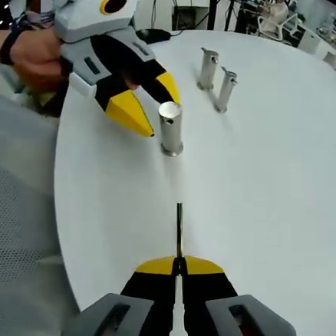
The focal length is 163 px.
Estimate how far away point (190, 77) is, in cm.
22.8
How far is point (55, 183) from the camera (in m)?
0.172
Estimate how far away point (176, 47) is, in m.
0.267
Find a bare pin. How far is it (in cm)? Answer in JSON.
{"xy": [169, 127], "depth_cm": 13.3}
